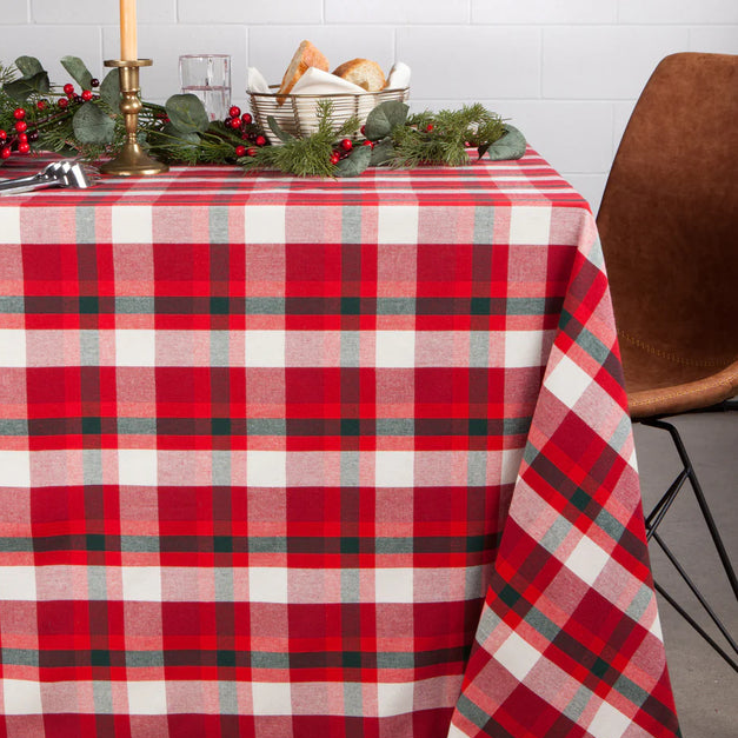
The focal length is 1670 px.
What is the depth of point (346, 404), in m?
1.97
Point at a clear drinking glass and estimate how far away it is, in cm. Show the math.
Location: (207, 81)
Edge pixels: (193, 54), (225, 117)
Apparent size = sqrt((225 - 193)^2 + (117 - 54)^2) = 71 px
Actual size ≈ 10.1 cm
Distance = focal length * actual size / apparent size = 1670 * 10.1 / 71 = 237.6 cm
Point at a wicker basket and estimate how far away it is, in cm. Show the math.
Location: (307, 110)
Edge pixels: (254, 117), (407, 98)
Apparent size = sqrt((407 - 254)^2 + (117 - 98)^2) = 154 px
Actual size ≈ 20.9 cm
Distance = focal length * actual size / apparent size = 1670 * 20.9 / 154 = 226.6 cm
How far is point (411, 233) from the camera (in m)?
1.92
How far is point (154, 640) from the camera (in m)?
2.03
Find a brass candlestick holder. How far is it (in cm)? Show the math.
Location: (131, 124)
Edge pixels: (128, 60), (133, 174)
Apparent size = sqrt((133 - 128)^2 + (174 - 60)^2) = 114 px
Actual size ≈ 14.9 cm
Distance = focal length * actual size / apparent size = 1670 * 14.9 / 114 = 218.3 cm
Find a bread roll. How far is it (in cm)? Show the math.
Location: (301, 66)
Edge pixels: (278, 102), (317, 50)
Apparent size = sqrt((317 - 278)^2 + (102 - 50)^2) = 65 px
Actual size ≈ 9.2 cm
Distance = focal length * actual size / apparent size = 1670 * 9.2 / 65 = 236.4 cm
